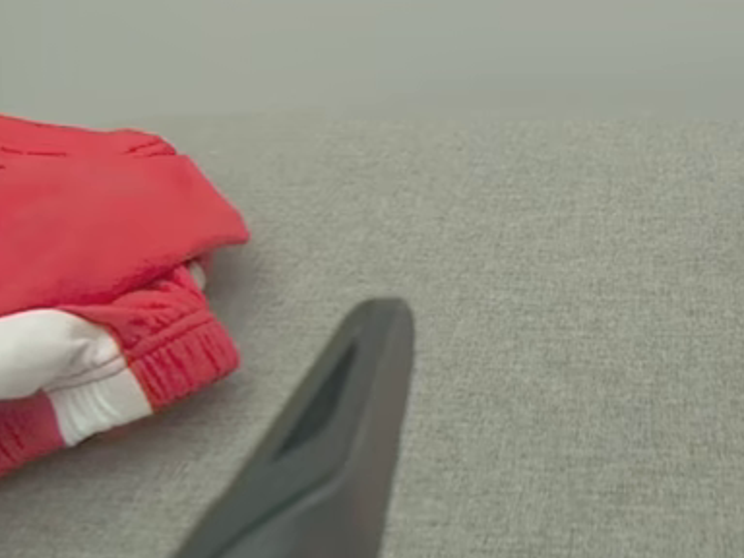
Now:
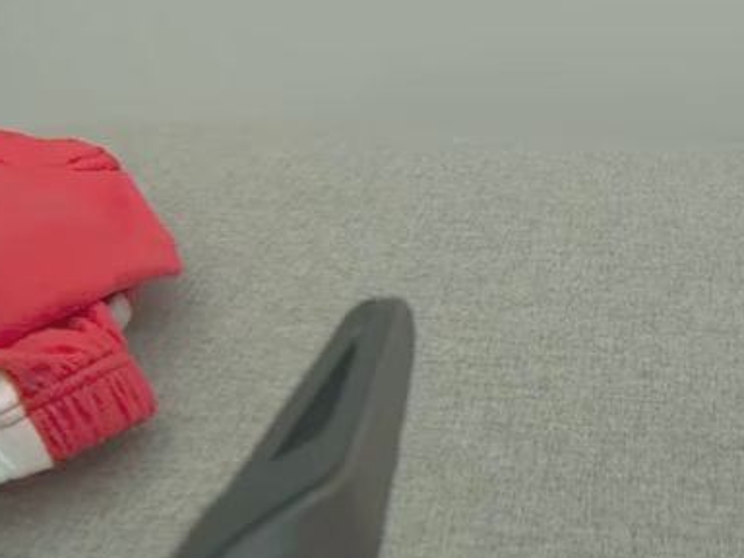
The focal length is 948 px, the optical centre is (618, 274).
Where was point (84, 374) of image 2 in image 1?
[175, 328]
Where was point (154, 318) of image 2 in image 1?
[225, 285]
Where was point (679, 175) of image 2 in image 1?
[710, 133]
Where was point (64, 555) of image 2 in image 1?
[166, 495]
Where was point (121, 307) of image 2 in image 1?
[197, 273]
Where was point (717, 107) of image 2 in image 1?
[739, 77]
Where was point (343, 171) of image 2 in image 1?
[388, 147]
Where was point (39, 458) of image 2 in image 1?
[140, 405]
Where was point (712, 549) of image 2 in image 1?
out of view
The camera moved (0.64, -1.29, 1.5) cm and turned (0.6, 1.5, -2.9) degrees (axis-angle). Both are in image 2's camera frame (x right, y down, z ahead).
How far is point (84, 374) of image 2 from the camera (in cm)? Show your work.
In image 1: (175, 328)
Lens distortion: small
Corrected for the turn = (175, 328) rotated by (-0.6, -1.5, 2.9) degrees = (142, 315)
Disparity in y = 315 - 374 = -59 px
Pixels from centre = 315 - 274 = 41 px
Depth = (focal length × move down - pixels from centre × move ahead) / disparity = (948 × (-1.29) - 41 × 1.5) / (-59) = (-1222.92 - 61.5) / (-59) = -1284.42 / (-59) = 21.8 cm
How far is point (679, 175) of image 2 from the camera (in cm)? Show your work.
In image 1: (710, 133)
Lens distortion: small
Corrected for the turn = (710, 133) rotated by (-0.6, -1.5, 2.9) degrees = (692, 148)
Disparity in y = 148 - 175 = -27 px
Pixels from centre = 148 - 274 = -126 px
Depth = (focal length × move down - pixels from centre × move ahead) / disparity = (948 × (-1.29) - (-126) × 1.5) / (-27) = (-1222.92 - (-189)) / (-27) = -1033.92 / (-27) = 38.3 cm
